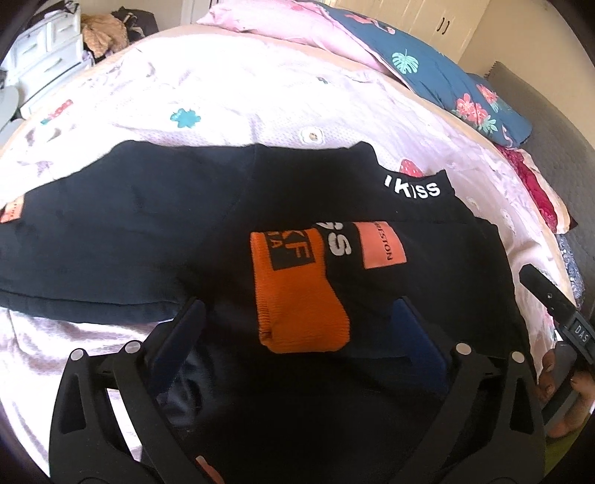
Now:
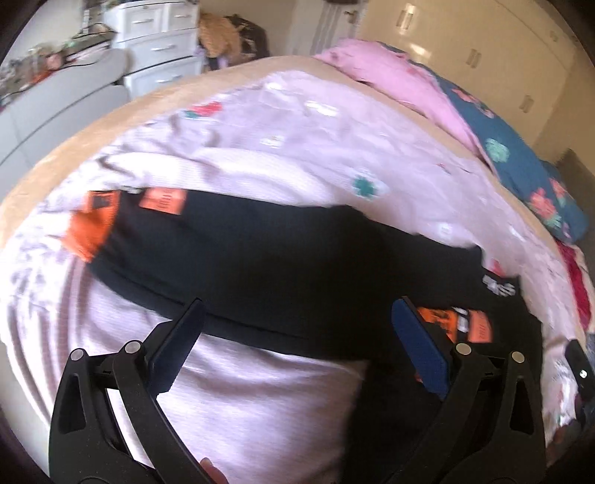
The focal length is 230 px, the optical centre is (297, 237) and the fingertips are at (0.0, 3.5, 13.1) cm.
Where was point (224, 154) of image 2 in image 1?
[57, 145]
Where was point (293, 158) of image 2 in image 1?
[112, 119]
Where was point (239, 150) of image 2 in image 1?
[69, 136]
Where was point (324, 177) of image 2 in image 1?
[134, 125]
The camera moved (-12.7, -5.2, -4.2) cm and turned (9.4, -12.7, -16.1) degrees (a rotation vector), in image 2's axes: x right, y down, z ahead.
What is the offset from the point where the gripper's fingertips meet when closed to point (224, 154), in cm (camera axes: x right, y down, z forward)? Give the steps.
In image 1: (57, 145)
Lens distortion: too large to triangulate
Depth by eye: about 25.6 cm
Right of the camera: about -8.9 cm
Down from the camera: about -10.0 cm
From the fingertips = (right, down, depth) - fingertips = (-8.9, -10.0, 25.6) - (0.0, 3.5, 13.1) = (-8.9, -13.5, 12.5) cm
If I closed now, would that point be between the fingertips? no
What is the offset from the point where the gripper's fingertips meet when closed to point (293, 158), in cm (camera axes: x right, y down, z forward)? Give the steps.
In image 1: (112, 119)
Lens distortion: too large to triangulate
Depth by eye: about 29.6 cm
Right of the camera: about -0.4 cm
Down from the camera: about -10.6 cm
From the fingertips = (right, down, depth) - fingertips = (-0.4, -10.6, 29.6) - (0.0, 3.5, 13.1) = (-0.4, -14.1, 16.5) cm
If I closed now, would that point be between the fingertips? no
